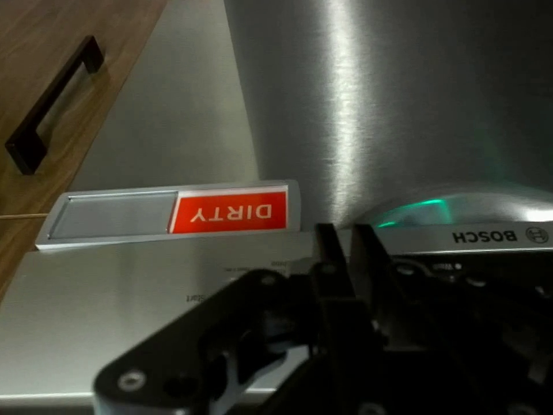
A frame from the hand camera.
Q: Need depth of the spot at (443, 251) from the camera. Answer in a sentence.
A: It's roughly 23.8 cm from the lens.
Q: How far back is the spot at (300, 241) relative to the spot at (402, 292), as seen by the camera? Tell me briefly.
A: Just about 13.3 cm.
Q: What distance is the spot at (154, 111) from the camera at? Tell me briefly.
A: Estimated at 39.2 cm.
